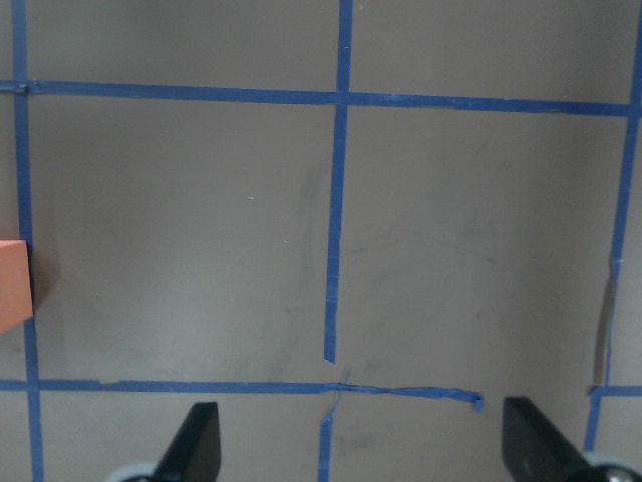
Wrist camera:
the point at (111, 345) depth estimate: 15 inches
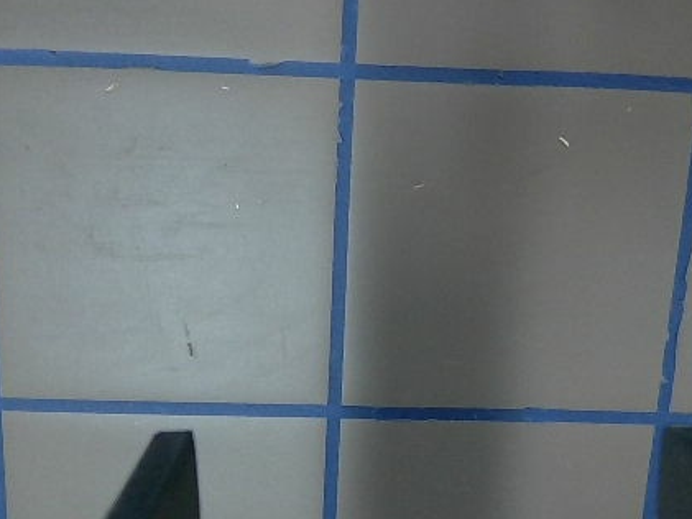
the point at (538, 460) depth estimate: 22 inches
